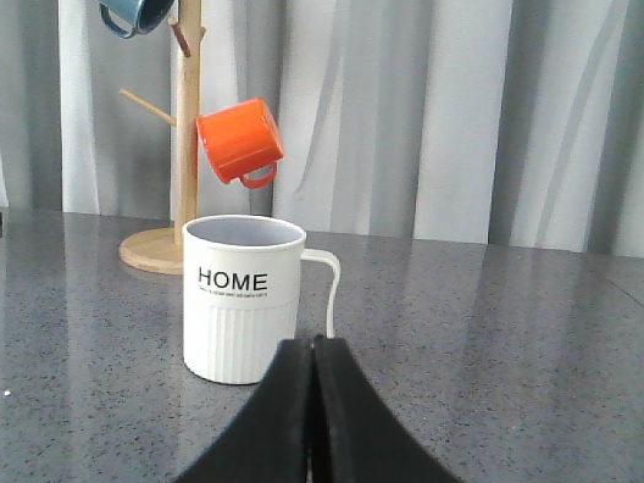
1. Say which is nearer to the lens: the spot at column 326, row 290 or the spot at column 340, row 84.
The spot at column 326, row 290
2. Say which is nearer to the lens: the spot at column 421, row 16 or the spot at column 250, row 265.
The spot at column 250, row 265
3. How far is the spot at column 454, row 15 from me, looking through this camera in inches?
Approximately 27.2in
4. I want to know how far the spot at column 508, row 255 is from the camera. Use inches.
Approximately 29.0in
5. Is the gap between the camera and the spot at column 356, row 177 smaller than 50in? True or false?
True
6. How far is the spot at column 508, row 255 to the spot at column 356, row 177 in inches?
Approximately 8.2in
